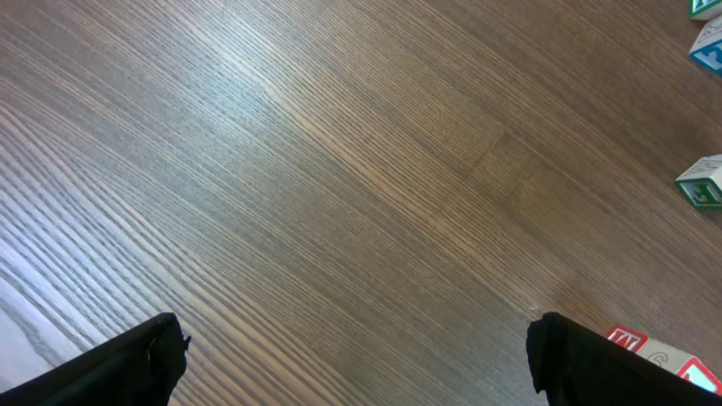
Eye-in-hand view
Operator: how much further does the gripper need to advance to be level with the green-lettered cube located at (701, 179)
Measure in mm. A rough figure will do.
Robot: roughly 180 mm
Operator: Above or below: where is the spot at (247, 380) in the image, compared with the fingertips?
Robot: below
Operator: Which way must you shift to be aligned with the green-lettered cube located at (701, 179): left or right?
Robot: right
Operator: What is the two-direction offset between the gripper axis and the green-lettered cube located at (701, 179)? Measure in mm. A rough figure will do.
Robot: 252 mm to the right, 31 mm down
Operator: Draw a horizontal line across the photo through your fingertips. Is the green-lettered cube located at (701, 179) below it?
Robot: no
